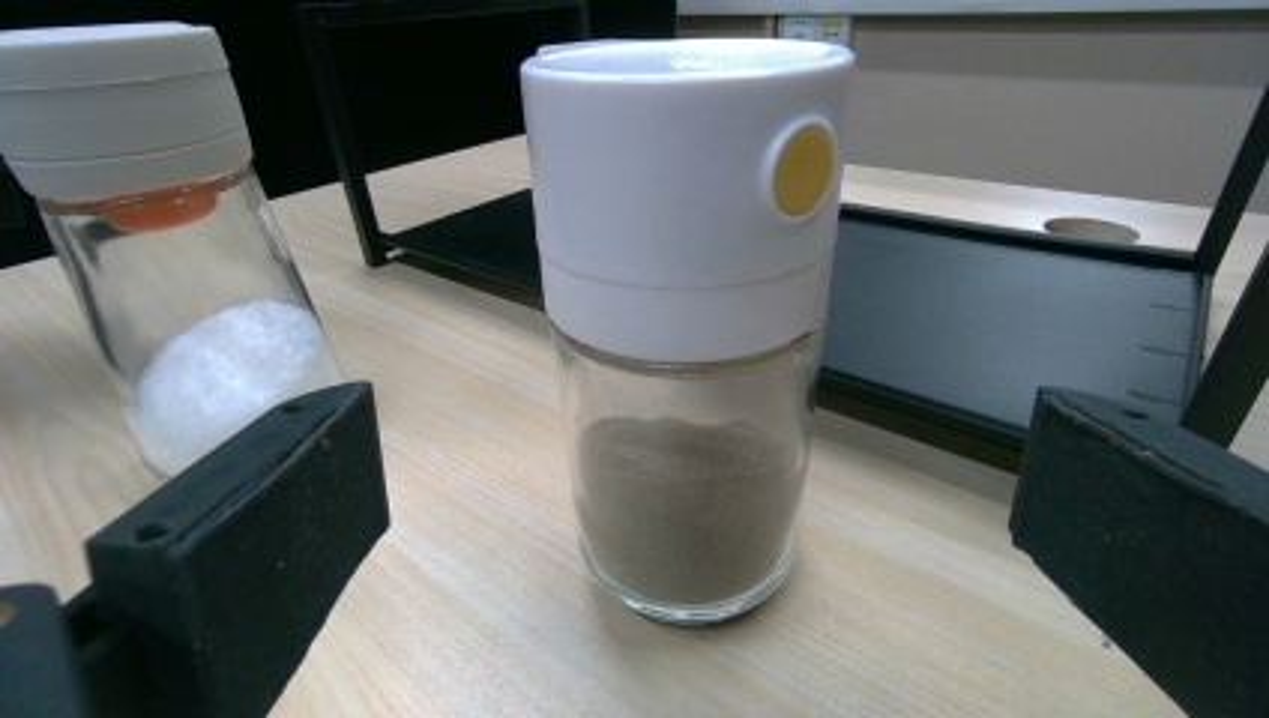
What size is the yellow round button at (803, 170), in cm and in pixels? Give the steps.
True size ≈ 1.4 cm
Endpoints: (803, 127), (803, 213)
Apparent size = 213 − 127 = 86 px
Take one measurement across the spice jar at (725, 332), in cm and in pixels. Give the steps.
True size ≈ 5.3 cm
Endpoints: (555, 332), (818, 332)
Apparent size = 818 − 555 = 263 px
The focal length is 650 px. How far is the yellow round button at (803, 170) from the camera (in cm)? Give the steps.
Depth = focal length × true size / apparent size = 650 × 1.4 / 86 = 10.6 cm
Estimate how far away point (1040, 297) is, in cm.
30.3
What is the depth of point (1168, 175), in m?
1.313
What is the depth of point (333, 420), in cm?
7.7
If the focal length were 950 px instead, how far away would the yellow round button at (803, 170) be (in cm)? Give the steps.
Depth = focal length × true size / apparent size = 950 × 1.4 / 86 = 15.5 cm
